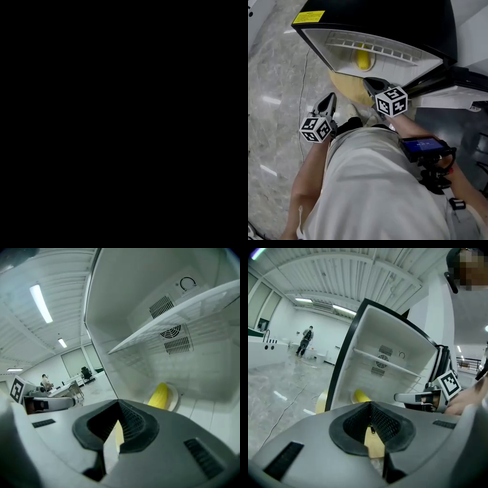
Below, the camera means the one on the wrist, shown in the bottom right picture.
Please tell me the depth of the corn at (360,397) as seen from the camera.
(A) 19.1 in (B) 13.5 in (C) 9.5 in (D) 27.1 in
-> (B)
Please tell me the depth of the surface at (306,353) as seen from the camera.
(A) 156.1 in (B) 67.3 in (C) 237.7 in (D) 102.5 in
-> (D)
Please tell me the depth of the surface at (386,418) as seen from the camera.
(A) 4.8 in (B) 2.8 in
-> (B)
